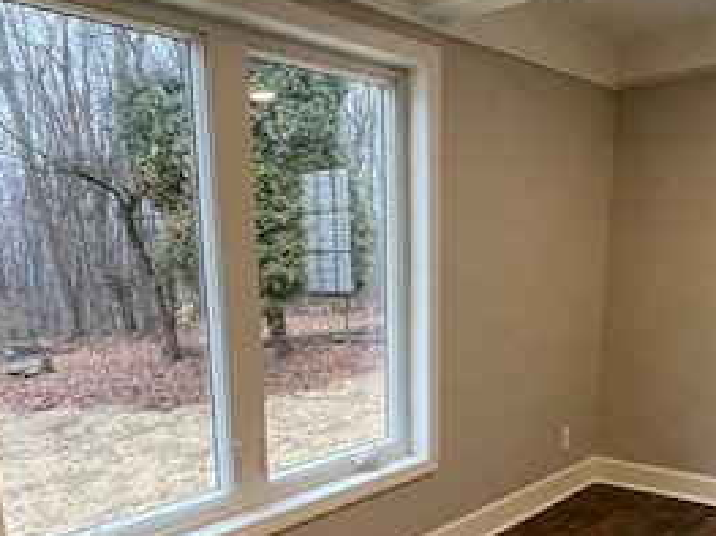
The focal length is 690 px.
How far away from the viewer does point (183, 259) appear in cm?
211

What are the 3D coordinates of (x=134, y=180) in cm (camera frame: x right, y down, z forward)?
(-62, -21, 201)

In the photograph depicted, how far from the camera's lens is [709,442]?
3.41 meters

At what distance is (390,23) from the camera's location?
2578mm

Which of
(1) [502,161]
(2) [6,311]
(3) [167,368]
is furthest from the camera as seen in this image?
(1) [502,161]

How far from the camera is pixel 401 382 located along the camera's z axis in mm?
2763

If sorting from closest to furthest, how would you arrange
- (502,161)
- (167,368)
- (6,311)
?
(6,311) < (167,368) < (502,161)

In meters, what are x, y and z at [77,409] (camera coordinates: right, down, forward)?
(-0.76, 0.40, 1.86)

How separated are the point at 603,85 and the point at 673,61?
1.08ft

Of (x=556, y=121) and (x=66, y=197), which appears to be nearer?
(x=66, y=197)

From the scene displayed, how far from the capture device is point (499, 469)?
3124mm

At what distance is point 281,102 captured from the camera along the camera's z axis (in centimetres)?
241

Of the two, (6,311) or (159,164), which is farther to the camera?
(159,164)

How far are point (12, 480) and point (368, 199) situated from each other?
157 cm

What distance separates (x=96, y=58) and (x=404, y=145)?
1173 mm

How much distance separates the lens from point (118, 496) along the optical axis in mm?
1932

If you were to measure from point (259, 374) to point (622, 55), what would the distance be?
253cm

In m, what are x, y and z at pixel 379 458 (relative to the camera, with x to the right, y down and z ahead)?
(0.09, 0.77, 2.65)

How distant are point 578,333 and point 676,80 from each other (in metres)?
1.31

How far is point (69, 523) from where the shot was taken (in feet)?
6.00

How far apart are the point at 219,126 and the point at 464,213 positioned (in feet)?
3.70

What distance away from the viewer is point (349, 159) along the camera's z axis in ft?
8.65

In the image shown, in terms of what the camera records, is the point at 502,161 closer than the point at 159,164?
No
